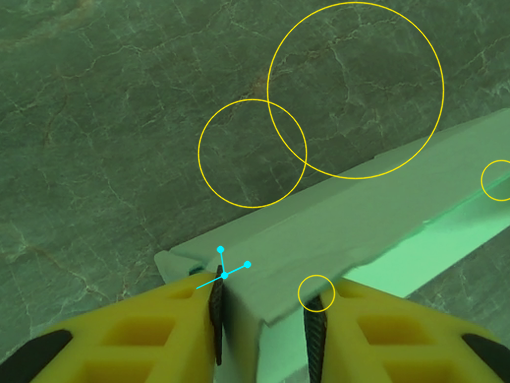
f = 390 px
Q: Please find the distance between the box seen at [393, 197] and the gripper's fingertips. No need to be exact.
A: approx 49 millimetres
